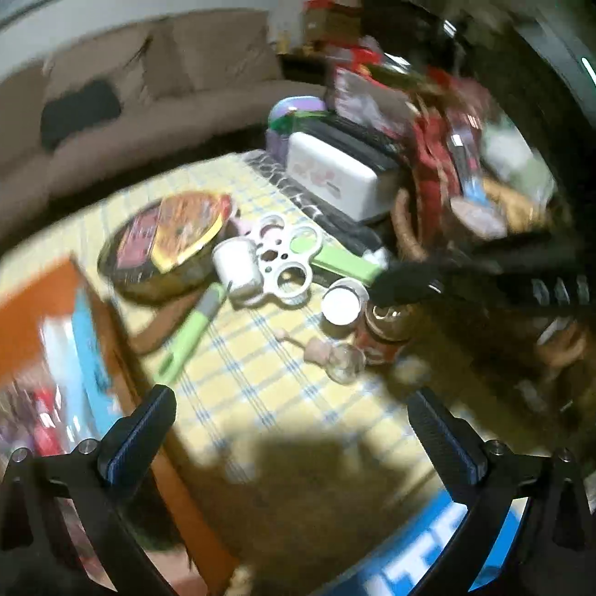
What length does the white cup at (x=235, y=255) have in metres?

0.060m.

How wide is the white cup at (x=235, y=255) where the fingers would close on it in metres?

0.040m.

